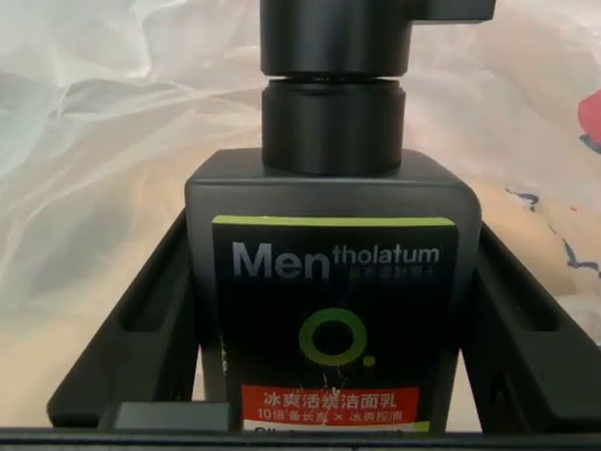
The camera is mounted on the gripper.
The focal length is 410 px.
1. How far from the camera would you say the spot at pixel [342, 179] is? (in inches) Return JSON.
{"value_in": 3.2}
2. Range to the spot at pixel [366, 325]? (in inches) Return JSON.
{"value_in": 3.5}
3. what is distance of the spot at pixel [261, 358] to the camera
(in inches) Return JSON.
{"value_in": 3.6}
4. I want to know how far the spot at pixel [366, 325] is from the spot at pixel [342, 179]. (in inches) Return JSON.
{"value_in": 1.3}
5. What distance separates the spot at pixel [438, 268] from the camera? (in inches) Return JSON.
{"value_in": 3.3}
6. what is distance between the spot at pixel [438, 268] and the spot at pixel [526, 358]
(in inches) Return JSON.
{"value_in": 0.9}
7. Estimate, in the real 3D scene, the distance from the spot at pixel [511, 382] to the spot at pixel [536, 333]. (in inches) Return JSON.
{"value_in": 0.4}
